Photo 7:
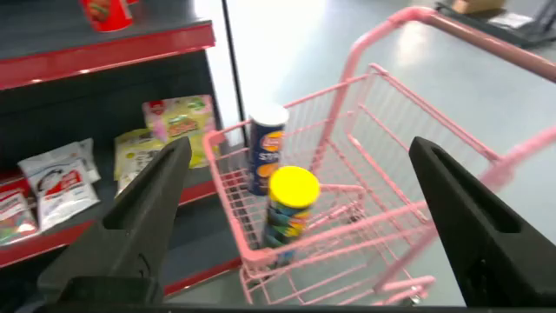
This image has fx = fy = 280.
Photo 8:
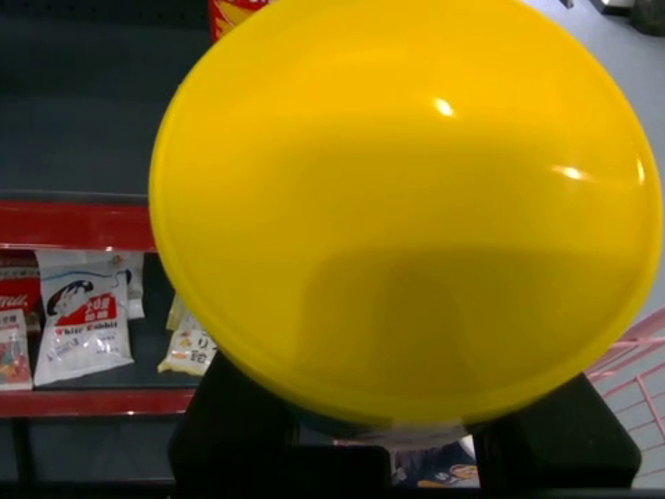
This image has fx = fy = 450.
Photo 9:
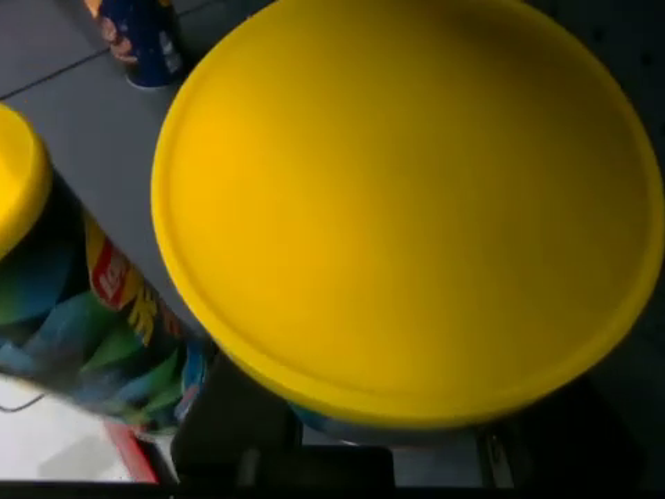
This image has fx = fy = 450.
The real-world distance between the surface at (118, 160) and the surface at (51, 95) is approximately 0.128 m.
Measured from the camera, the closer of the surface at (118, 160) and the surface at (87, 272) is the surface at (87, 272).
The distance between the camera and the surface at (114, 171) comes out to 0.390 m.
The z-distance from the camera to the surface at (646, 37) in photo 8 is 2.693 m.
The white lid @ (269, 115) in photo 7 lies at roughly 0.507 m from the camera.
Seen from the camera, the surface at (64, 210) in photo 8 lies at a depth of 0.349 m.
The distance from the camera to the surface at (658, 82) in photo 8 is 2.436 m.
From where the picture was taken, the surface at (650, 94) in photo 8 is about 2.365 m away.
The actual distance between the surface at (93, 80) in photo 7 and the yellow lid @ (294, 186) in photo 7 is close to 0.693 m.
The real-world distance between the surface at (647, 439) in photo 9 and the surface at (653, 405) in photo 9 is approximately 0.021 m.
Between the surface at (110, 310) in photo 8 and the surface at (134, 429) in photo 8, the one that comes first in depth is the surface at (110, 310) in photo 8.
